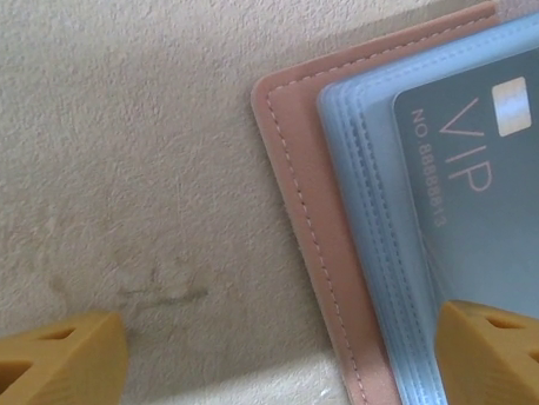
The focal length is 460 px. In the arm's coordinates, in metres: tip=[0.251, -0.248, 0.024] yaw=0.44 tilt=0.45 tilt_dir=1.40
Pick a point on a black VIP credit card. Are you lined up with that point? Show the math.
Black VIP credit card: pixel (510, 141)
Where the gripper would land: (265, 307)
Error right in the image ≈ 0.051 m
Error up in the image ≈ 0.037 m
Image right, in the arm's axes = (cos(yaw), sin(yaw)) = (cos(0.44), sin(0.44)) = (0.905, 0.426)
Image up, in the arm's axes = (-sin(yaw), cos(yaw)) = (-0.426, 0.905)
Move = error right * image right + error up * image up = 0.051 * (0.905, 0.426) + 0.037 * (-0.426, 0.905) = (0.030, 0.055) m
Target = tip + move = (0.251, -0.248) + (0.030, 0.055) = (0.281, -0.193) m
Distance to move = sqrt(0.030^2 + 0.055^2) = 0.063 m
Lined up (within 0.02 m)? 0.063 >= 0.02, so no
